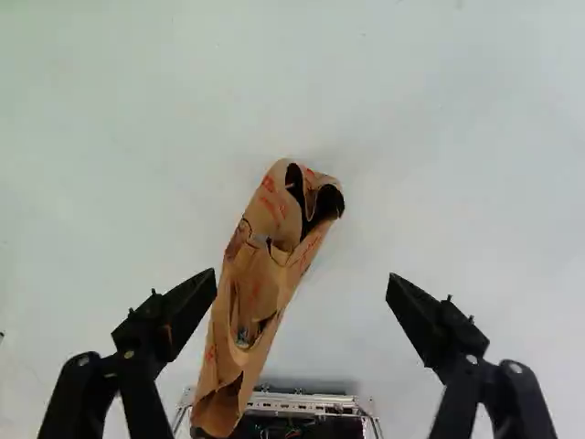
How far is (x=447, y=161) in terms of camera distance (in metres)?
0.53

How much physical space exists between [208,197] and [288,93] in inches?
12.26

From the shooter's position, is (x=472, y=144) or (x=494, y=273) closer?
(x=472, y=144)

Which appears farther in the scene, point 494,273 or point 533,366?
point 533,366

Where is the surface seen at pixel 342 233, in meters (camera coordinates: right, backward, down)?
(0.107, -0.578, 0.017)

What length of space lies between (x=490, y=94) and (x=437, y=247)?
379 millimetres

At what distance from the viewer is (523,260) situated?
0.59 metres

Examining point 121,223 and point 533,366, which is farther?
point 533,366

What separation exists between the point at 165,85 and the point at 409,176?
610 mm

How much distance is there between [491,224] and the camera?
56.8 cm

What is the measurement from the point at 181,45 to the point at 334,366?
0.94m

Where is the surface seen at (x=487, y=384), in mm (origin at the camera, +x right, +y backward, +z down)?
(89, -101, 76)

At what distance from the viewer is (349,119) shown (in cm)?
50.8

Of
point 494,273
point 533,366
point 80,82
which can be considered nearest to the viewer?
point 80,82

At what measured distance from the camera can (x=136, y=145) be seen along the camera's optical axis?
523mm

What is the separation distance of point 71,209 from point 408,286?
2.630 ft

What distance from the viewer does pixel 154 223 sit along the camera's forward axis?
574 millimetres

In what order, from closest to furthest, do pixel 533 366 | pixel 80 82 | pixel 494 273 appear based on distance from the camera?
pixel 80 82
pixel 494 273
pixel 533 366

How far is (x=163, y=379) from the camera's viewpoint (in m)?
0.71

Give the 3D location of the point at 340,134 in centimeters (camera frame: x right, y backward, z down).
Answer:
(9.2, -51.7, -21.9)

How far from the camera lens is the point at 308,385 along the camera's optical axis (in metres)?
0.70

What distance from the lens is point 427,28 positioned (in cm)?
46.0

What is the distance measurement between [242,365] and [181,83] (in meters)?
0.58
